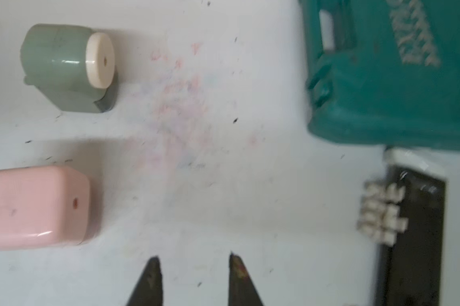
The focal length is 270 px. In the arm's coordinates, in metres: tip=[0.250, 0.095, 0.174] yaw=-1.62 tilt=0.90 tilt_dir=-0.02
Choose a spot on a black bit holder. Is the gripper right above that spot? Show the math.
Black bit holder: at (406, 261)
Going straight down, the gripper lands at: (198, 264)
Error right in the picture ≈ 0.176 m
Error up in the picture ≈ 0.004 m
Picture right, in the arm's axes = (cos(yaw), sin(yaw)) = (cos(-1.62), sin(-1.62)) = (-0.049, -0.999)
Picture up, in the arm's axes = (-sin(yaw), cos(yaw)) = (0.999, -0.049)
Move = error right × picture right + error up × picture up = 0.176 × (-0.049, -0.999) + 0.004 × (0.999, -0.049) = (-0.005, -0.176) m
Target = tip + move = (0.250, 0.095) + (-0.005, -0.176) = (0.245, -0.081) m
Length of the move = √((-0.005)² + (-0.176)²) = 0.176 m
Lined up (within 0.02 m)? 0.176 ≥ 0.02, so no
